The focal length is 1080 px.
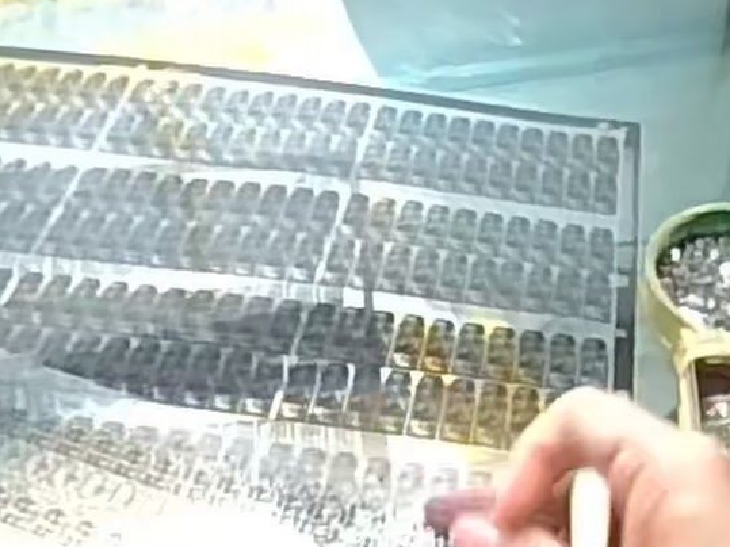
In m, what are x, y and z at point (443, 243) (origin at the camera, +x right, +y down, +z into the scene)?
(0.035, -0.012, 0.465)

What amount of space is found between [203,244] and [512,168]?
0.492 ft

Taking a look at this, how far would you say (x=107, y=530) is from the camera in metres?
0.364

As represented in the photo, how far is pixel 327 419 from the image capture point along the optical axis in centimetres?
39.3

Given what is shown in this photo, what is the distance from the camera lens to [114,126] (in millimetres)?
533

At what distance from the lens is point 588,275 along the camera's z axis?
17.78 inches

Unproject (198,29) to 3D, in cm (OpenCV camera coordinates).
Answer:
(-8.7, -12.9, 60.1)

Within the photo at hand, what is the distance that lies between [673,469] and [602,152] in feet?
0.913

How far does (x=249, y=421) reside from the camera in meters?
0.394

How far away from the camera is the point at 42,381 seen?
0.410 meters

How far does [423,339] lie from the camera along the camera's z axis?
0.421m

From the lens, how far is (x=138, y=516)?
1.201 ft

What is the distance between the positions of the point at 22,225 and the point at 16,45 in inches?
5.95

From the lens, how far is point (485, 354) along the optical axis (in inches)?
16.33

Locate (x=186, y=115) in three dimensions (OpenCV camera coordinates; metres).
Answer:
(-0.085, -0.075, 0.538)
